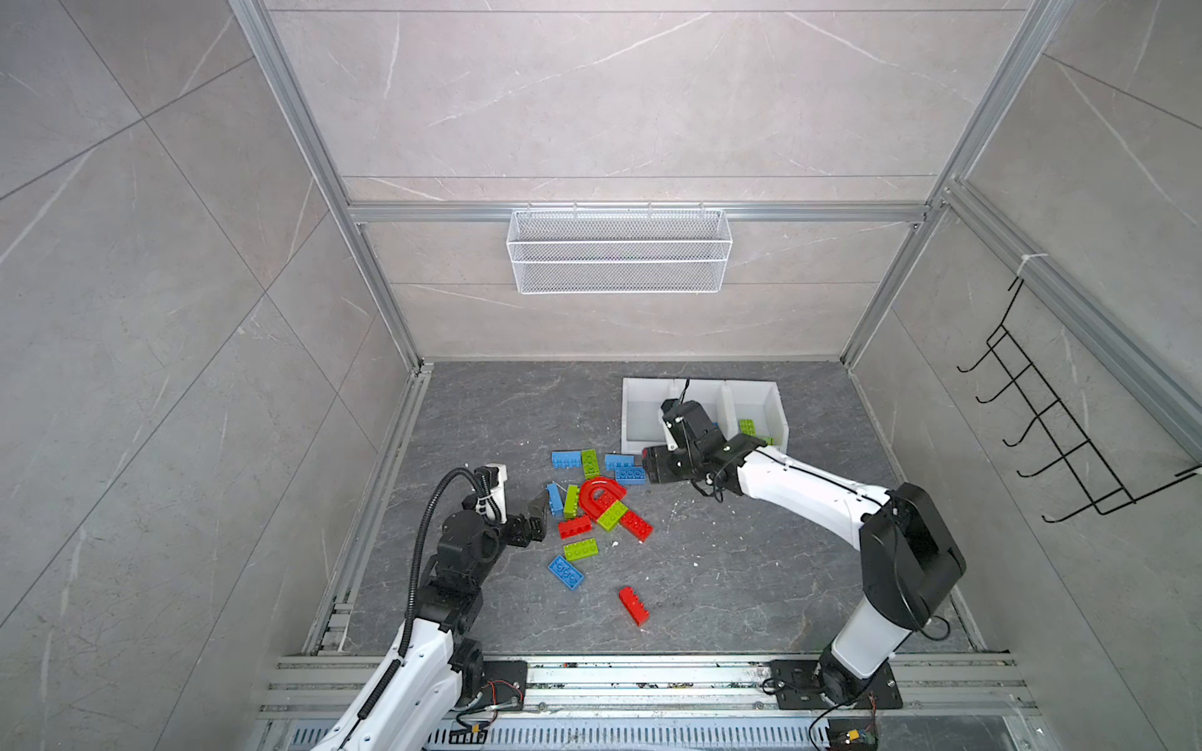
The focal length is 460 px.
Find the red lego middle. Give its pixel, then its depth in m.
(640, 528), 0.915 m
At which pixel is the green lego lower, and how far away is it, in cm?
(591, 545), 89.9 cm
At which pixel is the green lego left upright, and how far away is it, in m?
(571, 503), 0.938 m
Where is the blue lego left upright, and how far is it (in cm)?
(557, 505), 93.2 cm
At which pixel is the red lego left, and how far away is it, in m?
(578, 524), 0.919 m
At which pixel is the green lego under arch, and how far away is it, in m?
(613, 515), 0.930 m
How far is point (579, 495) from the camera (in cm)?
95.5
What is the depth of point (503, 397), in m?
1.156
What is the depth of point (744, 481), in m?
0.622
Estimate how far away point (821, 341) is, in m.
1.235
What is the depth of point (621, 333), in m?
1.204
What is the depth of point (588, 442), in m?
1.067
